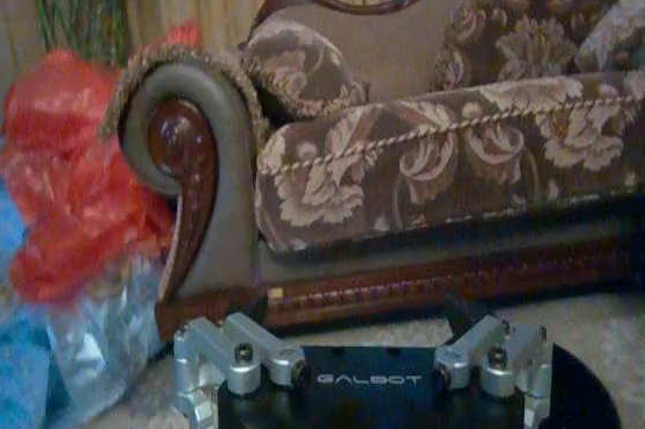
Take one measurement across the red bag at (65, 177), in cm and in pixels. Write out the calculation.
True size ~ 55.8 cm
Edge pixels: (26, 74), (101, 271)
Size in pixels = sqrt((101 - 26)**2 + (271 - 74)**2) = 211 px
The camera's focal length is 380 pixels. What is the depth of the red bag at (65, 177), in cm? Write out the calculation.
Distance = focal length * true size / size in pixels = 380 * 55.8 / 211 = 100.5 cm
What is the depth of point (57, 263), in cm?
90.2
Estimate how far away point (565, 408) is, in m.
0.499
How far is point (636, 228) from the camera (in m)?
0.982
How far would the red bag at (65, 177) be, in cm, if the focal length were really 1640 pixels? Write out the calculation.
Distance = focal length * true size / size in pixels = 1640 * 55.8 / 211 = 433.7 cm
